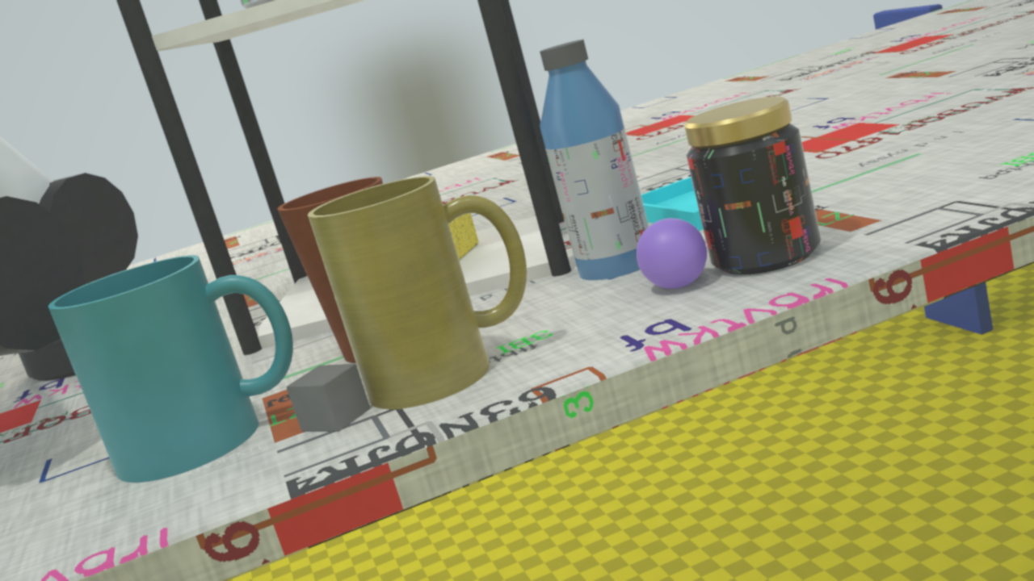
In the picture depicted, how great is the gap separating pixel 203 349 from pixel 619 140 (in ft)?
0.97

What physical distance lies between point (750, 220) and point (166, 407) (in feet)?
1.12

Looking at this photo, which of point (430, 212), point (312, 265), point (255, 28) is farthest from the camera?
point (255, 28)

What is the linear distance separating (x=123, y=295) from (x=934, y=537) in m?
1.54

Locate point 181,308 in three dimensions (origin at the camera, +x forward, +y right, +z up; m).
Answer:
(0.562, -0.178, -0.010)

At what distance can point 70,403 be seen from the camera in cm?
77.4

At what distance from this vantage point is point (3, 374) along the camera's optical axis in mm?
936

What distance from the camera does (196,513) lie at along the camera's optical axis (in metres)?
0.51

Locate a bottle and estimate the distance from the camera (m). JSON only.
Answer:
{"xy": [590, 165], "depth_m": 0.687}

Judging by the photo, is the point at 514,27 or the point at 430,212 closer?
the point at 430,212

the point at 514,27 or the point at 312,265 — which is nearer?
the point at 312,265

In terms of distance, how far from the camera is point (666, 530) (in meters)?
1.98

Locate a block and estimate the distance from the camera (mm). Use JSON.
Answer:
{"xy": [328, 398], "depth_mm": 561}

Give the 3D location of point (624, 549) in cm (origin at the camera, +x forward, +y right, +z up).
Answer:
(195.4, 19.8, -47.9)

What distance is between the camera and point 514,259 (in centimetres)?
59.1

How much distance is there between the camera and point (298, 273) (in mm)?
935

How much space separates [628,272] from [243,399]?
264 mm

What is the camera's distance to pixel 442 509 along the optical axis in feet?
7.60

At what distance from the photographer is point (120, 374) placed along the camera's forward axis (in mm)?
554
